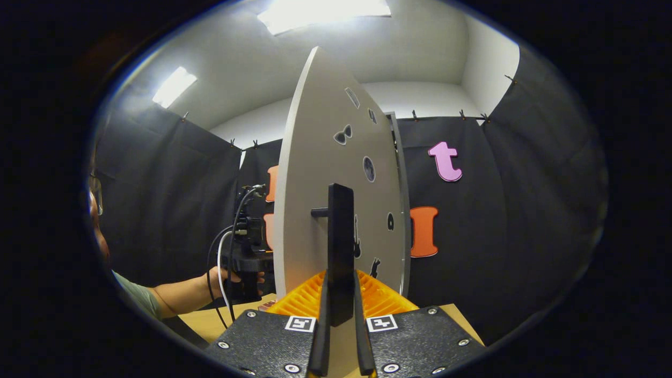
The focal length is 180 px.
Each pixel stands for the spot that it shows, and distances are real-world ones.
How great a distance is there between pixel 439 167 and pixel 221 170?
5.045 feet

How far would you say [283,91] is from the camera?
2.022 m

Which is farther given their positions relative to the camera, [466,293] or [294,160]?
[466,293]

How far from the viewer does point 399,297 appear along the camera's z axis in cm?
7.9

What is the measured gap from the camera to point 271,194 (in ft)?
3.550

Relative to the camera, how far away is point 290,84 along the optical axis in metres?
1.871

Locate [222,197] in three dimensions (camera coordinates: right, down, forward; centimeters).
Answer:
(-89.4, 6.8, 115.6)

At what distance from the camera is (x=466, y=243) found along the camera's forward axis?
540 millimetres

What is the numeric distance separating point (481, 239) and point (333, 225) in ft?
2.495

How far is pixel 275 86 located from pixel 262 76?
28.0cm

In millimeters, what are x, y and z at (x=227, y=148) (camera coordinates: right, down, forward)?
(-1018, -430, 1359)

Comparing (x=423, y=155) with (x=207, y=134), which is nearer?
(x=423, y=155)

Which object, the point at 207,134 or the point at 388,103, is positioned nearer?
the point at 207,134

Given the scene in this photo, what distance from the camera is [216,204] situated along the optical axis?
3.587 feet

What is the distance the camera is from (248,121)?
2.362 meters

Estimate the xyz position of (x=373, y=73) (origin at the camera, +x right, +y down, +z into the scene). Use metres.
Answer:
(0.444, -1.584, 1.628)

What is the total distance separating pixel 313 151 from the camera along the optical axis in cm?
16.1

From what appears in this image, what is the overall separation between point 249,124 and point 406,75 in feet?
7.738

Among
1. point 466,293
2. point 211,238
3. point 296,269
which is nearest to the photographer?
point 296,269

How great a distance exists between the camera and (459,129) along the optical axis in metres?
0.710

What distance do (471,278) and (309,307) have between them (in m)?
0.783

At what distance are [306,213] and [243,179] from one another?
53.19 inches

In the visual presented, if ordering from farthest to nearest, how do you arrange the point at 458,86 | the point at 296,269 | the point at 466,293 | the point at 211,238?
the point at 458,86
the point at 211,238
the point at 466,293
the point at 296,269
